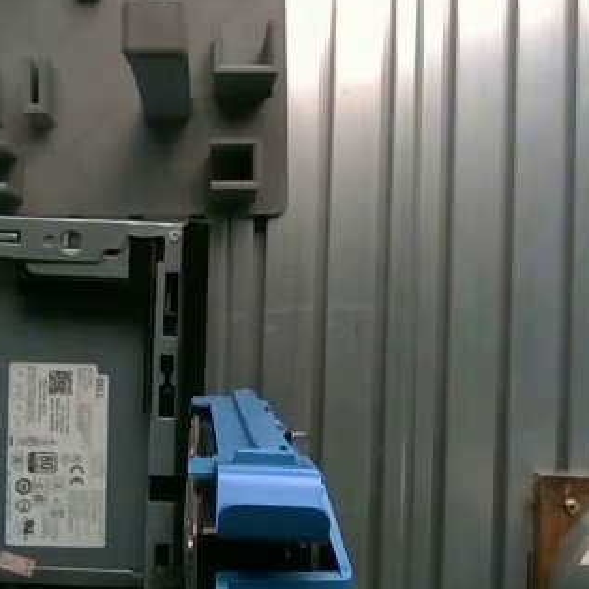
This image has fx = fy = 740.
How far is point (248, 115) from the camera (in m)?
0.475
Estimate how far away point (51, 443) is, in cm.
31.5
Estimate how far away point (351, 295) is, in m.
0.477
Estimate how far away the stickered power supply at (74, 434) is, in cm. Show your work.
Physical span ≈ 15.2 cm
Opposite edges: (69, 583), (83, 223)
Span in pixels = sqrt((83 - 69)^2 + (583 - 223)^2) = 360 px
Distance = focal length * physical span / span in pixels = 740 * 15.2 / 360 = 31.2 cm
